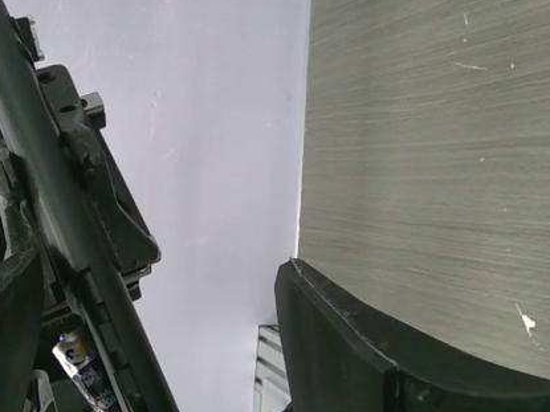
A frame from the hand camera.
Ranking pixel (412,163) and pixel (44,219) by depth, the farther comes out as pixel (412,163).
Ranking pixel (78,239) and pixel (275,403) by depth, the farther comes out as pixel (275,403).
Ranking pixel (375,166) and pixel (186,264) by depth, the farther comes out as pixel (186,264).
